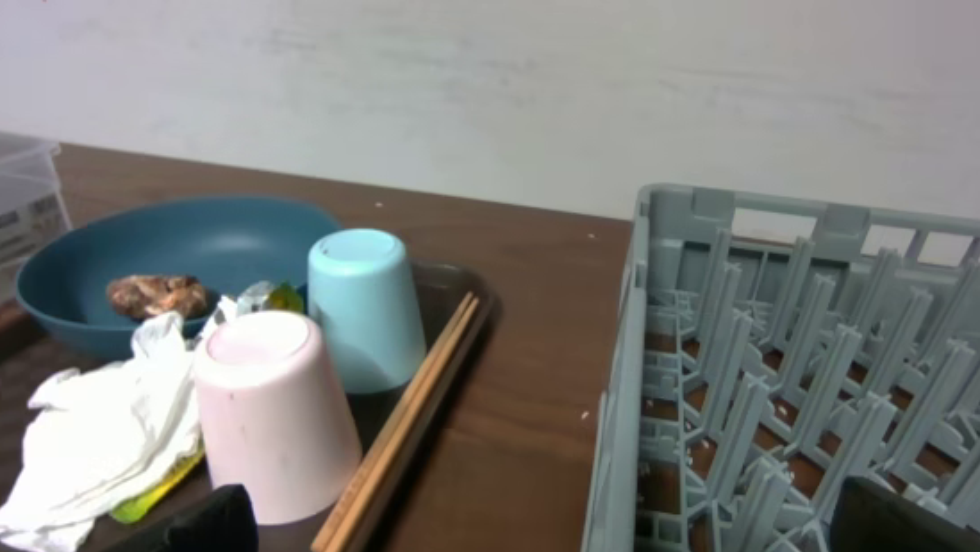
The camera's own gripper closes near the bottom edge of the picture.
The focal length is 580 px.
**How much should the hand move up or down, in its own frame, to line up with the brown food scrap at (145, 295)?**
7.8 centimetres down.

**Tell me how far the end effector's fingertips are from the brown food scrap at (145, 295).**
40.7 centimetres.

